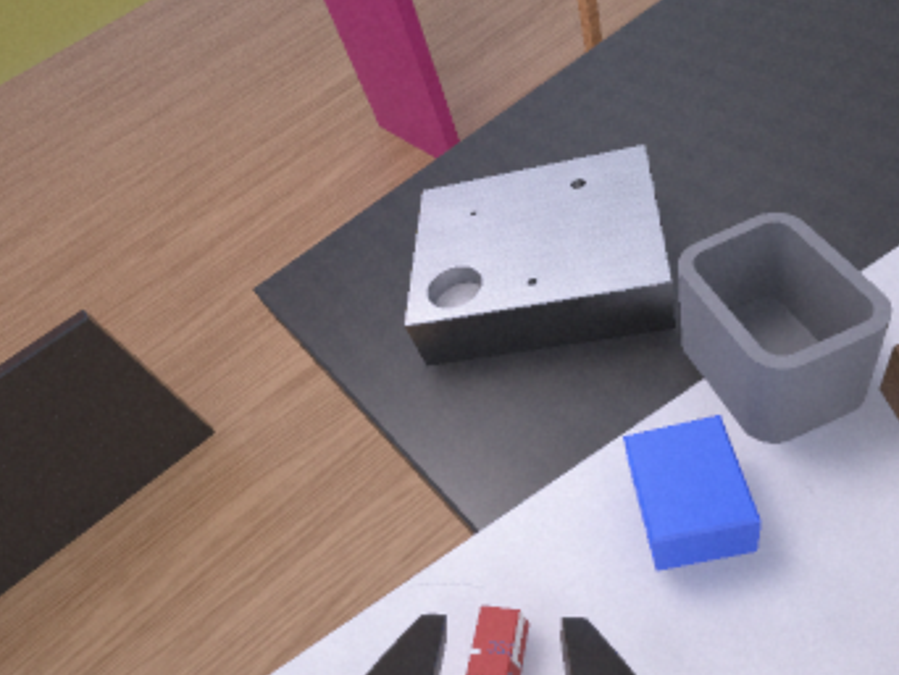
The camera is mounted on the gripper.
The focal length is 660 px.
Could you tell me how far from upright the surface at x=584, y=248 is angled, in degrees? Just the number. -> 90
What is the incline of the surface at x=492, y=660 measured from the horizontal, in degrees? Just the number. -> 1
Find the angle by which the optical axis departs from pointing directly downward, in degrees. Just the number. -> 45
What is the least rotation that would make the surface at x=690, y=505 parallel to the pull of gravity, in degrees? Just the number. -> 90
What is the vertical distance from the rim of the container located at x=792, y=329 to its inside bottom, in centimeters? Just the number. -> 4.8
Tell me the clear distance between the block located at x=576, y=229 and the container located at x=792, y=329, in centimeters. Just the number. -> 0.6
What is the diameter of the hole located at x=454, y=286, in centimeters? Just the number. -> 3.0
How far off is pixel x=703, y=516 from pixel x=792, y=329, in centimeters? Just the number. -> 11.9
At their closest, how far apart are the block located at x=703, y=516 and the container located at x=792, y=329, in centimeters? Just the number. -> 1.5
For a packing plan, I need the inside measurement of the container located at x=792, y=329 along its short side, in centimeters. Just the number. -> 4.6
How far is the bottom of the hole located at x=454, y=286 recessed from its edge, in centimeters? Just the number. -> 1.3
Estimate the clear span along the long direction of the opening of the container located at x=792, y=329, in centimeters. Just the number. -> 6.7
